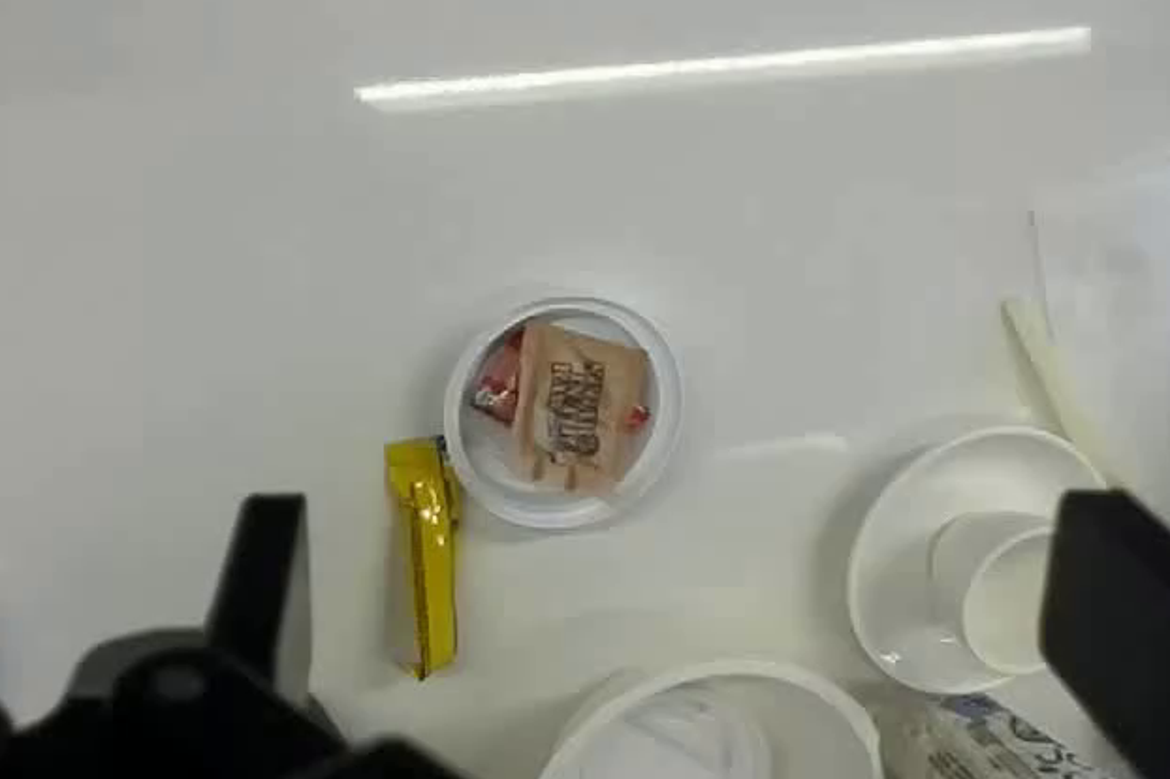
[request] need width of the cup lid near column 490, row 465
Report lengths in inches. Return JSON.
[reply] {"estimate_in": 3.6}
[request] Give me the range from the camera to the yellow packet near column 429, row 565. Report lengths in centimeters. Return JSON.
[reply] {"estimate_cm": 52.3}
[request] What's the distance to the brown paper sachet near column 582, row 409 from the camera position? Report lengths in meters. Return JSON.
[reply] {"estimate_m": 0.509}
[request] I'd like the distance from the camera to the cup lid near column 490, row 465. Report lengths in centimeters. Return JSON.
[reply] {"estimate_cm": 53.3}
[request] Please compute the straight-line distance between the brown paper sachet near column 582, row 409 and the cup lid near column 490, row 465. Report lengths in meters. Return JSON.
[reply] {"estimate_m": 0.047}
